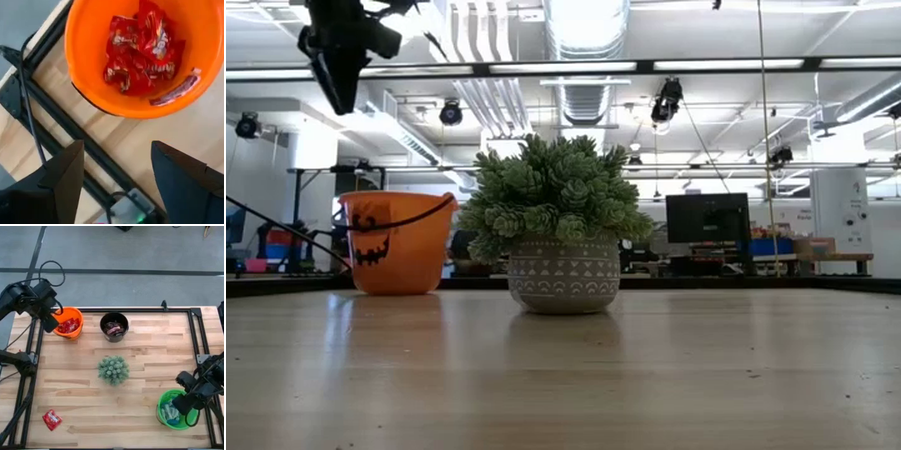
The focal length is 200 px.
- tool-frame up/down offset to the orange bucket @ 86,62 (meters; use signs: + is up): +0.030
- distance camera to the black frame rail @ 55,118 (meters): 0.369
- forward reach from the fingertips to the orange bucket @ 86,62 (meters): 0.161
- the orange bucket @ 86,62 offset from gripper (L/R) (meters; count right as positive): -0.027
